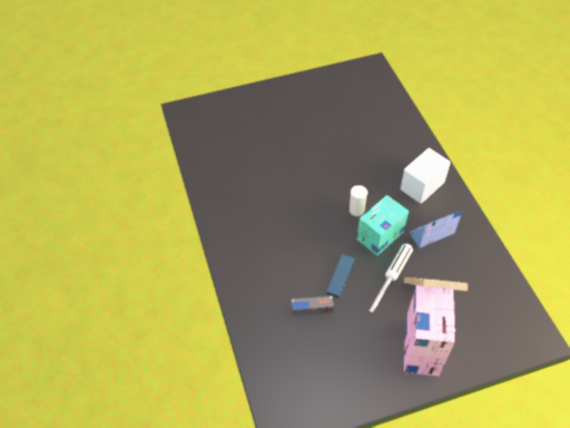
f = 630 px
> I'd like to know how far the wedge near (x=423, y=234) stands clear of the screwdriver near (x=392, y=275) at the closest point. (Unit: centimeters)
2
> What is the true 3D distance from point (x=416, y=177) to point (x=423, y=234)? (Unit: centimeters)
12
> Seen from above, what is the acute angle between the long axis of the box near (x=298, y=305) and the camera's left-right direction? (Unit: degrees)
4
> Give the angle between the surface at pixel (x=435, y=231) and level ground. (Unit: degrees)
90
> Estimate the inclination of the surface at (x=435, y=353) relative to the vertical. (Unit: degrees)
0
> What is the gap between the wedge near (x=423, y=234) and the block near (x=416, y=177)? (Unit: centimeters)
5
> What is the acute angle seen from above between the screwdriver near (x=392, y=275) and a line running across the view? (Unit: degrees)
59
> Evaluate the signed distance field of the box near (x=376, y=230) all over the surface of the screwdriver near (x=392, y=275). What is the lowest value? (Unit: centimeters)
2
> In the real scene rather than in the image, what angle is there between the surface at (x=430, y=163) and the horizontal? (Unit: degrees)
0
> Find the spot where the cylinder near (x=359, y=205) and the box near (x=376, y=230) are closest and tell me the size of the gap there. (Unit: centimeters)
3
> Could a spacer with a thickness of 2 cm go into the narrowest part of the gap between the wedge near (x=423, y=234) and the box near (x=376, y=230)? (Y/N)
N.
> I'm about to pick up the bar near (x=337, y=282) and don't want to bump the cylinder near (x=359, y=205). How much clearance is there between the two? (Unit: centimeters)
10
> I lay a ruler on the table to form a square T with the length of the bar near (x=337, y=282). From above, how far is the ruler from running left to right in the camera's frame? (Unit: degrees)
23
